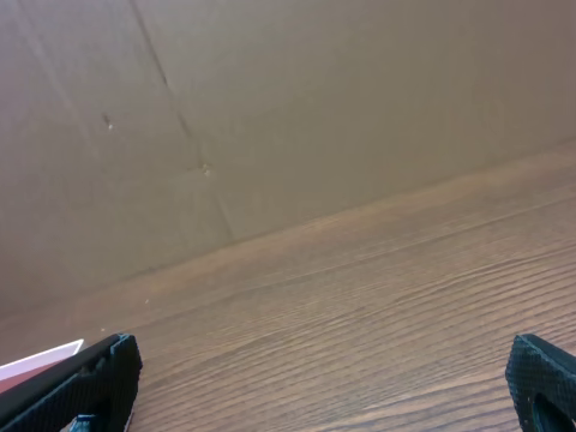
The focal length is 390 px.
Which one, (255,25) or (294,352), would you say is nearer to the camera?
(294,352)

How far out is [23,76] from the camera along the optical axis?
0.547 m

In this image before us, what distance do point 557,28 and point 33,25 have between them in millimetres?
723

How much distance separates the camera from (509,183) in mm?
533

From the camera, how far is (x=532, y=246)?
1.290 feet

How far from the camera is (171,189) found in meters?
0.615

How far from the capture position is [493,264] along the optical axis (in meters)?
0.389

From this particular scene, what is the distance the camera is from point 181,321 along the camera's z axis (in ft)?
1.621

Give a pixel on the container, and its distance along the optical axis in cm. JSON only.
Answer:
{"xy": [21, 363], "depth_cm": 35.7}

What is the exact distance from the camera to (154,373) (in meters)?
0.417

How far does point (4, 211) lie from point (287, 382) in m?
0.531

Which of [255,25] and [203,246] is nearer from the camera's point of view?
[255,25]

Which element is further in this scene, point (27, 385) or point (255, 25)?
point (255, 25)

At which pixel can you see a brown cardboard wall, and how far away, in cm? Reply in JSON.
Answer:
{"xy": [297, 108], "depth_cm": 57.3}

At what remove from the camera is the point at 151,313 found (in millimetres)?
534

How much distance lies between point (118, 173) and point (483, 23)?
57.7 cm

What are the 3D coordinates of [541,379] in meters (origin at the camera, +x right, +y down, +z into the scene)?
(0.053, 0.034, 0.076)

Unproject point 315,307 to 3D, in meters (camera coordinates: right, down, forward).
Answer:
(0.030, 0.101, 0.428)

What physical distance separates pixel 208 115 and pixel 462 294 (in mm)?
417
